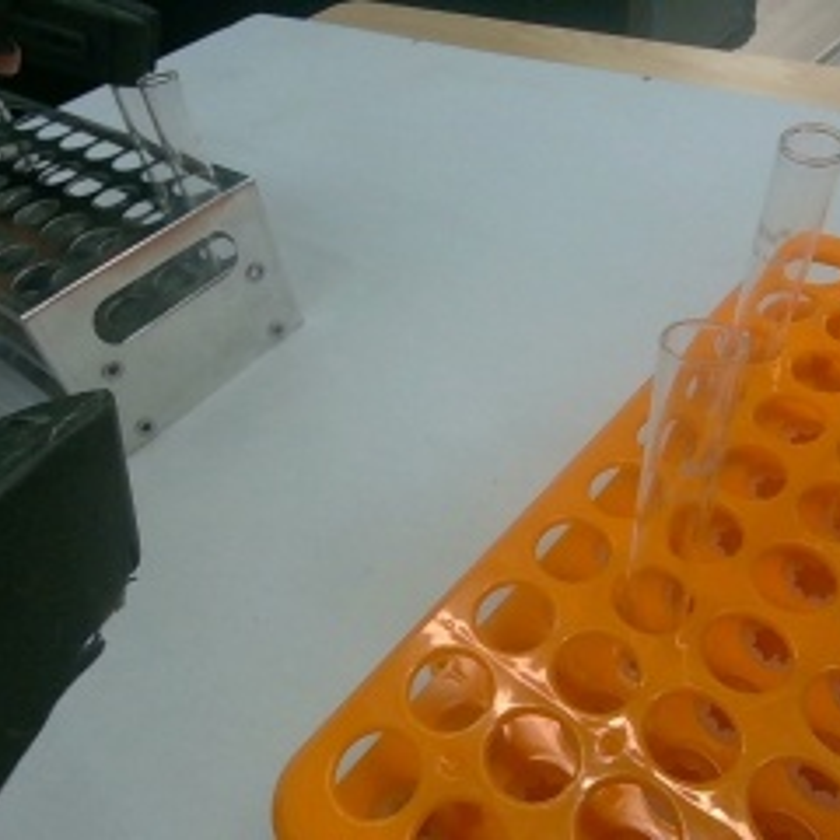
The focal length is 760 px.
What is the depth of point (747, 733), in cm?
14.7
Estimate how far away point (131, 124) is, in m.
0.29
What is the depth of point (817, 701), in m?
0.15
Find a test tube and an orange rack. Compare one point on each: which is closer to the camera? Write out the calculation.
Test tube: at (705, 344), depth ≈ 13.1 cm
Orange rack: at (540, 726), depth ≈ 15.7 cm
Comparison: 13.1 < 15.7
Closer: test tube
